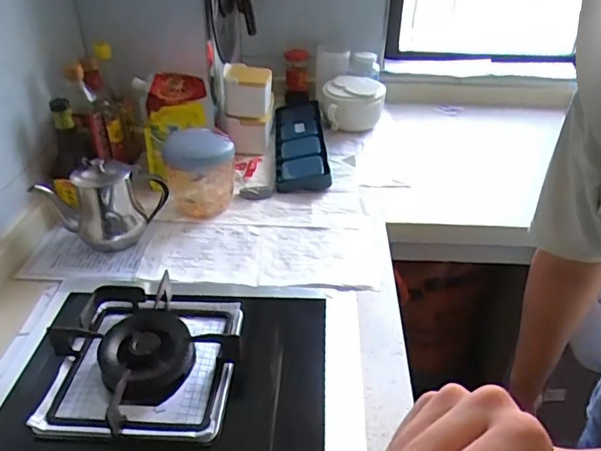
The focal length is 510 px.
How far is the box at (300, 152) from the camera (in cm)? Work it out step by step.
Edge pixels: (300, 103), (304, 190)
True span ≈ 19.5 cm
Apparent span = √((304 − 300)² + (190 − 103)²) = 87 px
Distance = focal length × true span / apparent span = 510 × 19.5 / 87 = 114.3 cm
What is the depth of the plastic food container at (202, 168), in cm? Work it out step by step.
Edge pixels: (198, 127), (198, 218)
True span ≈ 16.4 cm
Apparent span = 218 − 127 = 91 px
Distance = focal length × true span / apparent span = 510 × 16.4 / 91 = 91.9 cm
